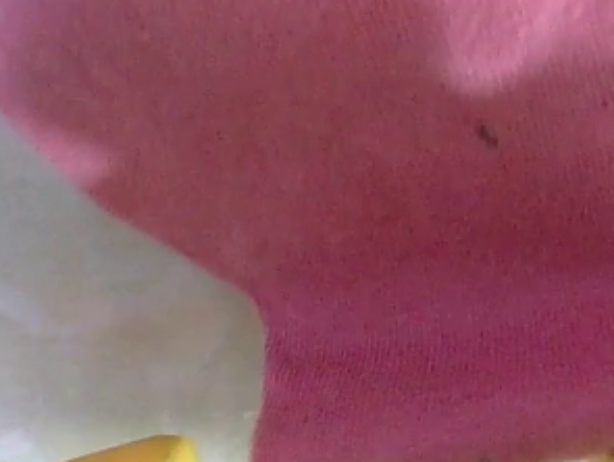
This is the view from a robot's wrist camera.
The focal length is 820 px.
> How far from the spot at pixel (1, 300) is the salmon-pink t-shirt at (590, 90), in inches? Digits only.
3.2
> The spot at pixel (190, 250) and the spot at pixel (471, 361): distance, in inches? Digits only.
1.5
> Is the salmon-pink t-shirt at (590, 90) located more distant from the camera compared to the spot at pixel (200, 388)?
no
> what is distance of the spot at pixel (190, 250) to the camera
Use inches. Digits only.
4.2
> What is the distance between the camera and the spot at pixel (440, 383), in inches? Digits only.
3.9
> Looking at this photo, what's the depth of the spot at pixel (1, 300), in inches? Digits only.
4.5
